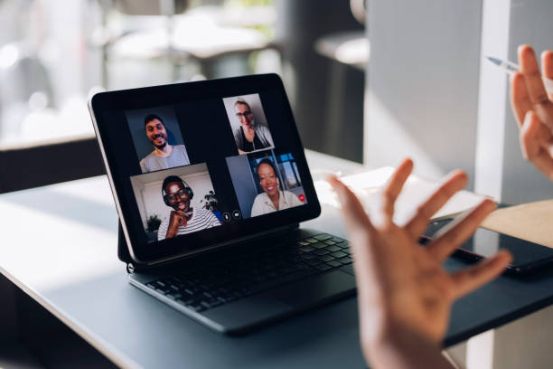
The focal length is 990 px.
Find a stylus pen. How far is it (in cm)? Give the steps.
Pixel: (504, 65)
Edges: (486, 56), (518, 70)
Size in pixels = √((518 − 486)² + (70 − 56)²) = 35 px
Physical size ≈ 4.3 cm
Distance = focal length × physical size ÷ size in pixels = 990 × 4.3 ÷ 35 = 121.6 cm
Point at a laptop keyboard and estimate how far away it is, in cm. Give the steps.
Pixel: (255, 273)
Edges: (150, 288), (347, 248)
Size in pixels = √((347 − 150)² + (288 − 248)²) = 201 px
Physical size ≈ 21.7 cm
Distance = focal length × physical size ÷ size in pixels = 990 × 21.7 ÷ 201 = 106.9 cm
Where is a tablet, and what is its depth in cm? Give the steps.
Pixel: (202, 165)
Edges: (105, 161), (307, 168)
Size in pixels = √((307 − 105)² + (168 − 161)²) = 202 px
Physical size ≈ 23.3 cm
Distance = focal length × physical size ÷ size in pixels = 990 × 23.3 ÷ 202 = 114.2 cm
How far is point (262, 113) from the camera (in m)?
1.20
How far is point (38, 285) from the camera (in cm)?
107.9
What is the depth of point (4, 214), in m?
1.34
